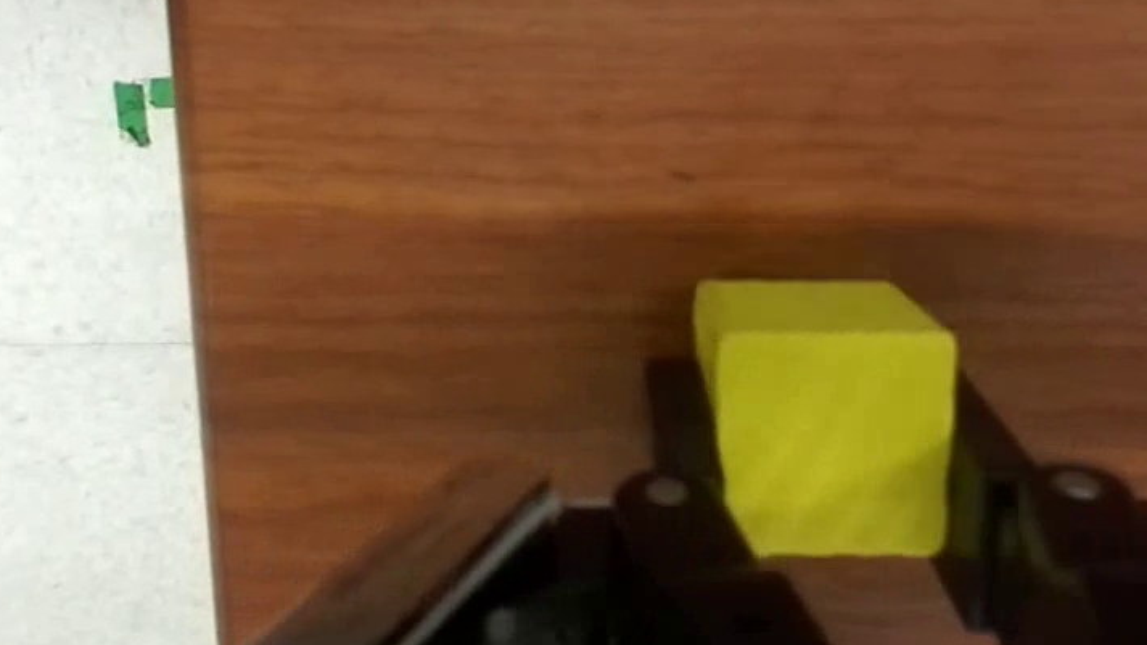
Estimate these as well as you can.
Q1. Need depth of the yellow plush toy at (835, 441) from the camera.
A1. 14.3 centimetres.

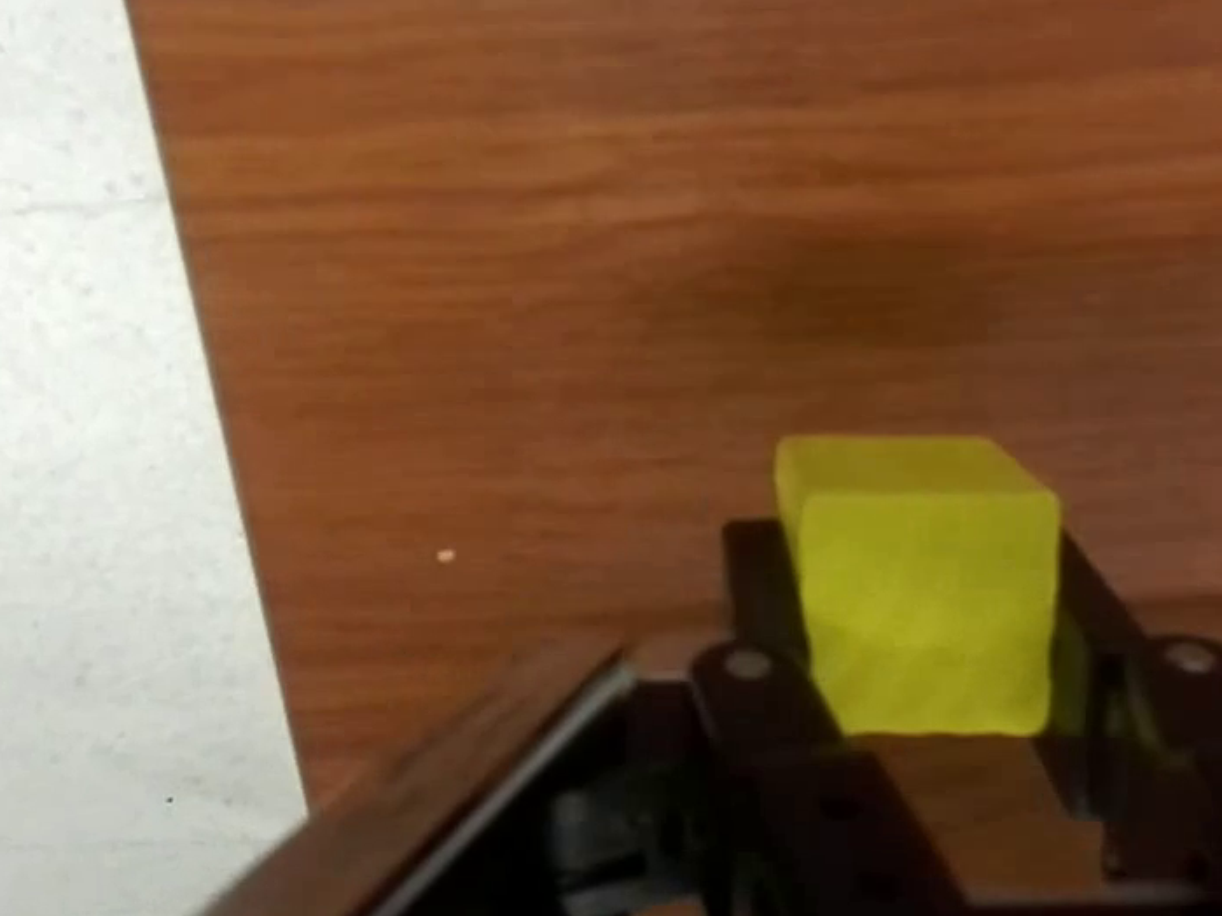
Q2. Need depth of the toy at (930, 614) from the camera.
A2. 14.3 centimetres.

